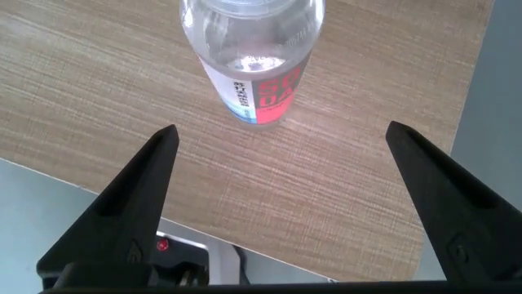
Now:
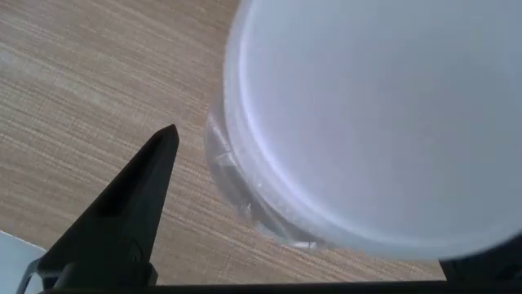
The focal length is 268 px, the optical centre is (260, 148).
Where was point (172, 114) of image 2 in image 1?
[171, 67]
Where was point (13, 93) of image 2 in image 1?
[39, 61]
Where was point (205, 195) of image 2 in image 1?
[205, 132]
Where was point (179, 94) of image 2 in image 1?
[176, 50]
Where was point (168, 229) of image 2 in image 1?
[175, 162]
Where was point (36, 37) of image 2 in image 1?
[52, 13]
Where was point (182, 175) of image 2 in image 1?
[183, 117]
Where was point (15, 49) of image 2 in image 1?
[36, 24]
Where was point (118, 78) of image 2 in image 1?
[124, 41]
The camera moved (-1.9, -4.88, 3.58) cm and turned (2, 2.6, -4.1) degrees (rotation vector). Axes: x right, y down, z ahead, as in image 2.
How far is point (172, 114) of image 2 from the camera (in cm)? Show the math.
Match in image 1: (171, 67)
Lens distortion: small
With the camera's turn undone = (171, 67) rotated by (-2, -2.6, 4.1) degrees = (164, 69)
Disparity in y = 69 - 114 = -45 px
Pixels from centre = 69 - 148 = -79 px
Depth = (focal length · move down - pixels from centre · move ahead) / disparity = (268 · (-4.88) - (-79) · 3.58) / (-45) = (-1307.84 - (-282.82)) / (-45) = -1025.02 / (-45) = 22.8 cm
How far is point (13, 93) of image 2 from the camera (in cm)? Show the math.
Match in image 1: (39, 61)
Lens distortion: small
With the camera's turn undone = (39, 61) rotated by (-2, -2.6, 4.1) degrees = (27, 52)
Disparity in y = 52 - 93 = -41 px
Pixels from centre = 52 - 148 = -96 px
Depth = (focal length · move down - pixels from centre · move ahead) / disparity = (268 · (-4.88) - (-96) · 3.58) / (-41) = (-1307.84 - (-343.68)) / (-41) = -964.16 / (-41) = 23.5 cm
